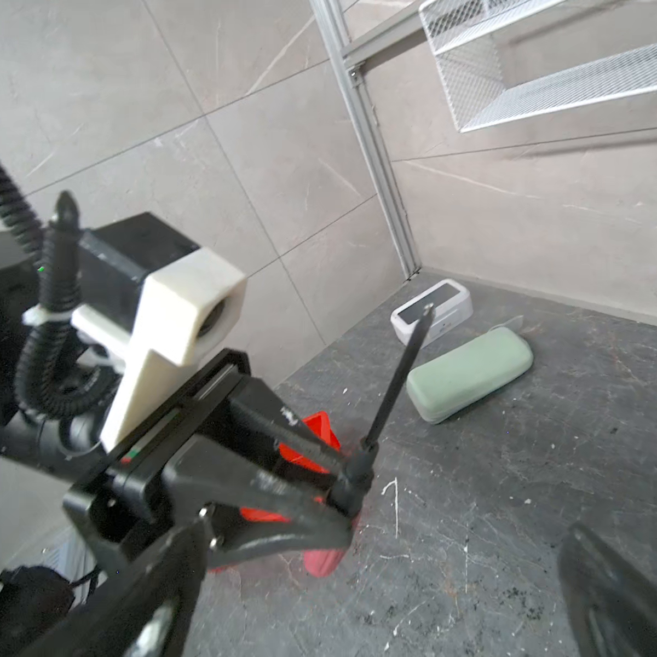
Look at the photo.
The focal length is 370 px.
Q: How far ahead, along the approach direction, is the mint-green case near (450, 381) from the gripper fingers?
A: 33.9cm
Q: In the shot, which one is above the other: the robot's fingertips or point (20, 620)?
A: the robot's fingertips
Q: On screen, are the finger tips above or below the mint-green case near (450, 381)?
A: below
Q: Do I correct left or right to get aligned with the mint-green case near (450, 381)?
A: right
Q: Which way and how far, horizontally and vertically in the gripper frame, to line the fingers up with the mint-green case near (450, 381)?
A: 9.2cm right, 18.9cm down
